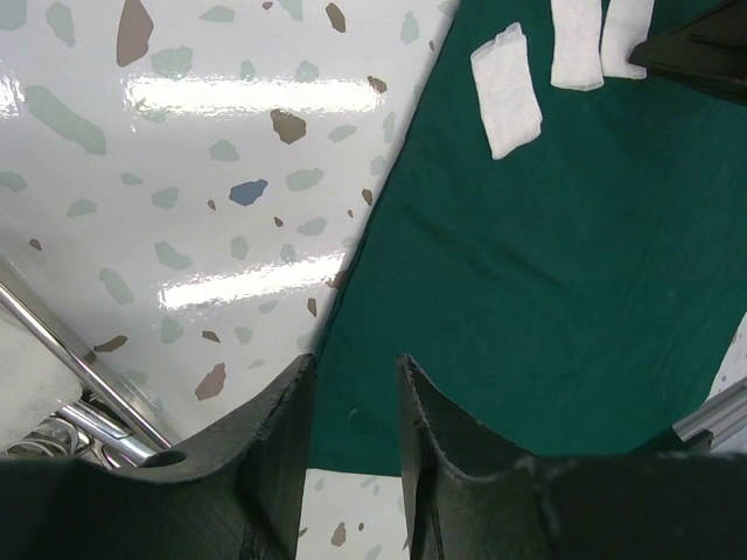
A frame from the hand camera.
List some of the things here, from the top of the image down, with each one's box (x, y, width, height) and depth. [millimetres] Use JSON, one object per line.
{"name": "dark green cloth", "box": [310, 0, 437, 474], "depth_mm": 392}
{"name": "white folded cloth", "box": [551, 0, 52, 91], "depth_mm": 312}
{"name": "white folded cloth", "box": [470, 23, 72, 137], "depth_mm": 293}
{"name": "metal rack", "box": [0, 262, 176, 206], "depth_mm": 209}
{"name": "white folded cloth", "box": [0, 307, 82, 143], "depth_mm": 180}

